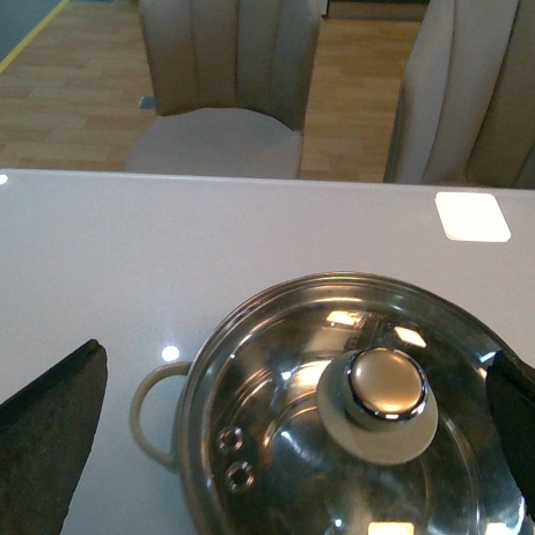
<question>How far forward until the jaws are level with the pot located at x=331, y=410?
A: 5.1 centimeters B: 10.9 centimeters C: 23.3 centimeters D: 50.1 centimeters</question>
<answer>B: 10.9 centimeters</answer>
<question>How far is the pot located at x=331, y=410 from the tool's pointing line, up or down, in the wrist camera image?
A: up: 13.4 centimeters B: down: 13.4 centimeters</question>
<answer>B: down: 13.4 centimeters</answer>
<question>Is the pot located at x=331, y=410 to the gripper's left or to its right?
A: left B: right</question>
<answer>B: right</answer>
